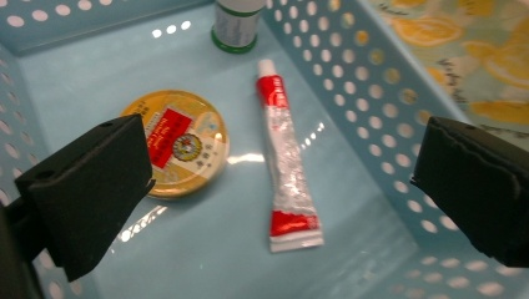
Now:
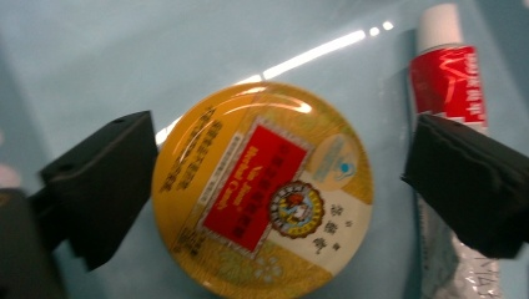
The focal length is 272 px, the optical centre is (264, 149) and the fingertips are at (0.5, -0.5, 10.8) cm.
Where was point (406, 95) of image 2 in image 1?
[258, 103]
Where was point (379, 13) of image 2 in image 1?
[243, 66]
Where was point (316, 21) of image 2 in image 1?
[208, 69]
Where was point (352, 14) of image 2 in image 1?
[227, 66]
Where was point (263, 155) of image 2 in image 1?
[170, 122]
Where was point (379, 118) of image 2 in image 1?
[244, 114]
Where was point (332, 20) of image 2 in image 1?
[217, 69]
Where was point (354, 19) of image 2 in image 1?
[229, 69]
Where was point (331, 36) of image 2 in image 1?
[216, 76]
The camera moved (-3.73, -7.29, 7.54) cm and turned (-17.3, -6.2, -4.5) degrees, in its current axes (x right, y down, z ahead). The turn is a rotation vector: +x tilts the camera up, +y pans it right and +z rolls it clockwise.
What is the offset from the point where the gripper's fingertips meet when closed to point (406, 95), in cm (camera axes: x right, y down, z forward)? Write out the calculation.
Match in image 1: (258, 103)
Lens distortion: small
Corrected for the turn = (258, 103) rotated by (17.3, 6.2, 4.5) degrees = (296, 11)
Disparity in x = 296 - 406 = -110 px
Pixels from centre = 296 - 264 = 32 px
Depth = (focal length × move right - pixels from centre × move ahead) / disparity = (272 × (-3.73) - 32 × 7.54) / (-110) = (-1014.56 - 241.28) / (-110) = -1255.84 / (-110) = 11.4 cm
Right of the camera = (x - centre x) × depth / focal length = (406 - 264) × 11.4 / 272 = 6.0 cm
Down from the camera = (y - centre y) × depth / focal length = (95 - 149) × 11.4 / 272 = -2.3 cm
From the fingertips = (right, down, depth) - fingertips = (6.0, -2.3, 11.4) - (0.5, -0.5, 10.8) = (5.5, -1.8, 0.6) cm
If I closed now, would that point be between the fingertips? no
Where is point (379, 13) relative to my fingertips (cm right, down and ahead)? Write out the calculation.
Match in image 1: (243, 66)
Lens distortion: small
Corrected for the turn = (243, 66) rotated by (17.3, 6.2, 4.5) degrees = (283, -37)
Disparity in x = 283 - 379 = -96 px
Pixels from centre = 283 - 264 = 19 px
Depth = (focal length × move right - pixels from centre × move ahead) / disparity = (272 × (-3.73) - 19 × 7.54) / (-96) = (-1014.56 - 143.26) / (-96) = -1157.82 / (-96) = 12.1 cm
Right of the camera = (x - centre x) × depth / focal length = (379 - 264) × 12.1 / 272 = 5.1 cm
Down from the camera = (y - centre y) × depth / focal length = (13 - 149) × 12.1 / 272 = -6.0 cm
From the fingertips = (right, down, depth) - fingertips = (5.1, -6.0, 12.1) - (0.5, -0.5, 10.8) = (4.6, -5.5, 1.3) cm
If I closed now, would that point be between the fingertips? no
